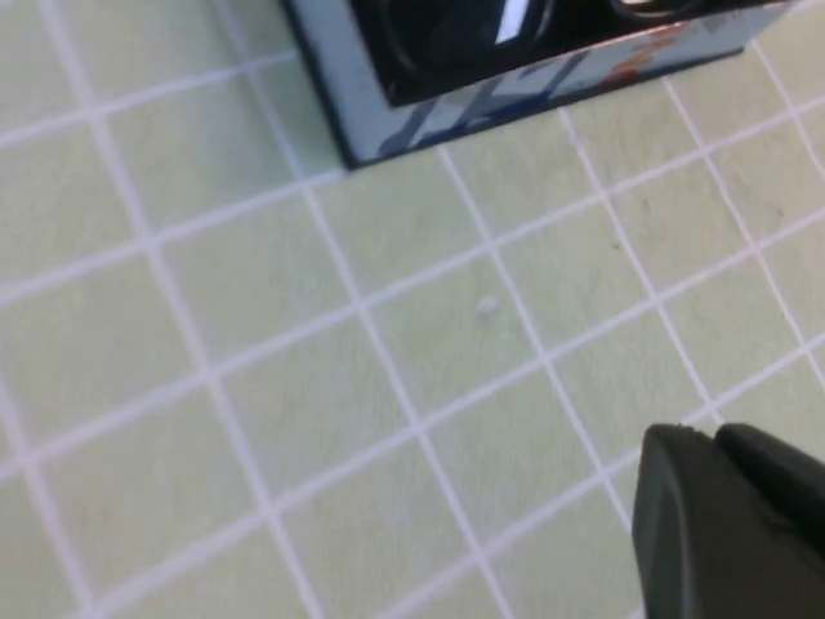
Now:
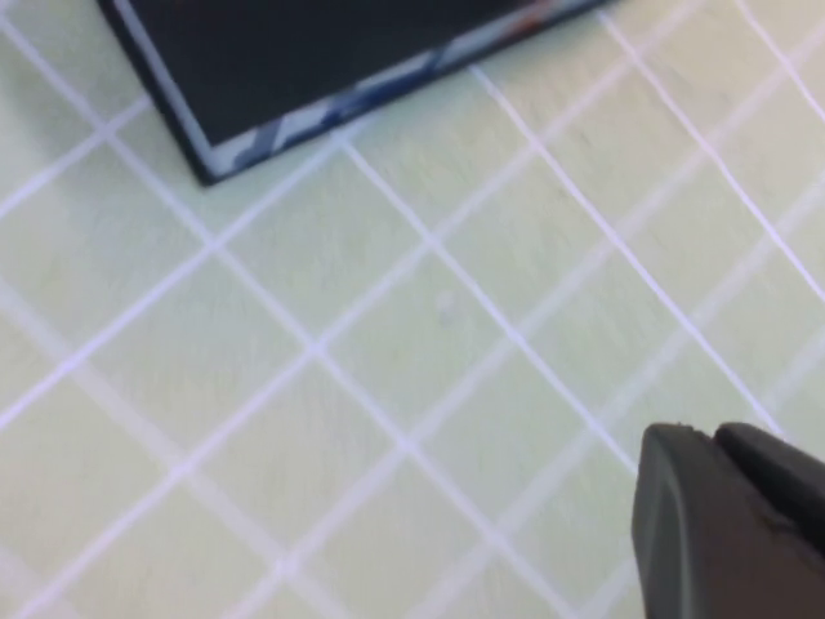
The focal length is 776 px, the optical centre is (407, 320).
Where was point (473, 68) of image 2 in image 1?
[564, 116]
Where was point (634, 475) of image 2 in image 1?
[629, 529]
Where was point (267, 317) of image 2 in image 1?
[323, 266]
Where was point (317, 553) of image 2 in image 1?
[304, 503]
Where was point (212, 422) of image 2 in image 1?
[244, 342]
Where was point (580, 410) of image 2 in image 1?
[590, 448]
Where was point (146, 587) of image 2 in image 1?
[131, 479]
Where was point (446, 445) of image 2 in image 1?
[455, 439]
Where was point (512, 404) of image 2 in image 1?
[527, 420]
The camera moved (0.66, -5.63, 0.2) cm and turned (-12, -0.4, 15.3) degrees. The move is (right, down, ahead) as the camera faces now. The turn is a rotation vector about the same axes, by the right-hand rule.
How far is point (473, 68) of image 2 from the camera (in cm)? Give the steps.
In image 1: (564, 116)
Lens distortion: small
Without the rotation = (564, 116) rotated by (12, 0.4, -15.3) degrees = (496, -109)
Disparity in y = -109 - 68 = -177 px
Pixels from centre = -109 - 320 = -429 px
Depth = (focal length × move down - pixels from centre × move ahead) / disparity = (776 × (-5.63) - (-429) × 0.2) / (-177) = (-4368.88 - (-85.8)) / (-177) = -4283.08 / (-177) = 24.2 cm
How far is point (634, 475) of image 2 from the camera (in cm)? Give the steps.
In image 1: (629, 529)
Lens distortion: small
Without the rotation = (629, 529) rotated by (12, 0.4, -15.3) degrees = (654, 299)
Disparity in y = 299 - 475 = -176 px
Pixels from centre = 299 - 320 = -21 px
Depth = (focal length × move down - pixels from centre × move ahead) / disparity = (776 × (-5.63) - (-21) × 0.2) / (-176) = (-4368.88 - (-4.2)) / (-176) = -4364.68 / (-176) = 24.8 cm
